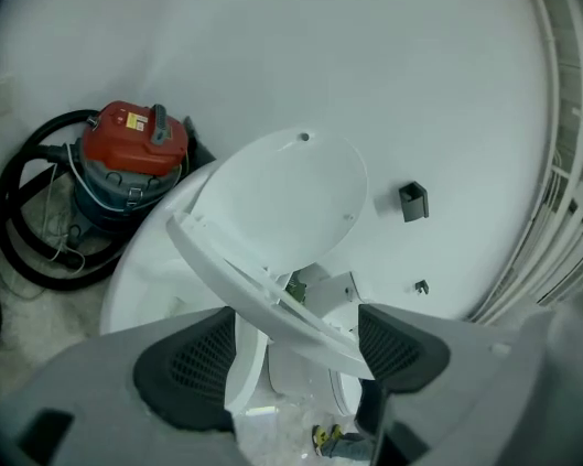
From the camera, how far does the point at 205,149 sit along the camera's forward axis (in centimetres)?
53.6

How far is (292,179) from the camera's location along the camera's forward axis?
14.73 inches

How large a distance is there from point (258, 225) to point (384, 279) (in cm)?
127.7

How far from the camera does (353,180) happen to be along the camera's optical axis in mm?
397

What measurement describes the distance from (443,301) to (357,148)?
262.2 cm

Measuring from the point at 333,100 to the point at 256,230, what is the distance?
1.806ft

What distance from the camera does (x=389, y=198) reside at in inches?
30.44

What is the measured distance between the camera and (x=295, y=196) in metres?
0.40

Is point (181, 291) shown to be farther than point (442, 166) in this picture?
No

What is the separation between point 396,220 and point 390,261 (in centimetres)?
40.0

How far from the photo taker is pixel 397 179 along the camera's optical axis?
69.9 cm

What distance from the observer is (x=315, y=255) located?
50.5 centimetres

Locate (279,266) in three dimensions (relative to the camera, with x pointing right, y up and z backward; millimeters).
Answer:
(-38, -103, -510)

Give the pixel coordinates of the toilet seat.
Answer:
(237, 273)

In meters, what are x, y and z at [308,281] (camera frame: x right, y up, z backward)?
(0.106, -0.316, -1.056)

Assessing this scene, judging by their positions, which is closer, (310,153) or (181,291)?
(310,153)

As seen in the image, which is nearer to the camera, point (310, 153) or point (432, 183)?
point (310, 153)

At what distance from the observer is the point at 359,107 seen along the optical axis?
1.684ft
